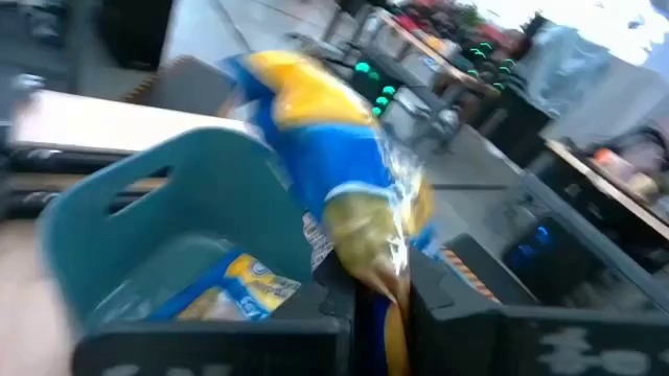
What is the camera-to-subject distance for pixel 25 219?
0.270 m

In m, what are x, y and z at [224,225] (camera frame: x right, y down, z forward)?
(-0.107, 0.035, 0.334)

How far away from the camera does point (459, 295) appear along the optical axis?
0.063 meters

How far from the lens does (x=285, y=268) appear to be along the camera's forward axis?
1.133 feet

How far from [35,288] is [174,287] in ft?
0.297

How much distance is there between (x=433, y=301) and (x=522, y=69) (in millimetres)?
3762

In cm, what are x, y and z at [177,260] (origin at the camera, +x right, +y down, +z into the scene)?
(-14.0, 6.4, 30.3)

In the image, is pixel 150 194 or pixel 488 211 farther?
pixel 488 211

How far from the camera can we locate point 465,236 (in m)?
2.463

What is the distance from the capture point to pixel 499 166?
12.448 ft

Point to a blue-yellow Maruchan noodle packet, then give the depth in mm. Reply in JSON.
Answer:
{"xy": [335, 178], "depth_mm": 87}

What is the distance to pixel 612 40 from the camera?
2.883 m

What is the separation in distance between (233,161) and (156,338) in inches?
10.95

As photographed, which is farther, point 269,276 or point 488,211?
point 488,211

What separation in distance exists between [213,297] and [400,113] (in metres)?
3.195

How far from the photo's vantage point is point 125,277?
26.6 centimetres

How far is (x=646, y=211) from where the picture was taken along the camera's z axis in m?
1.945
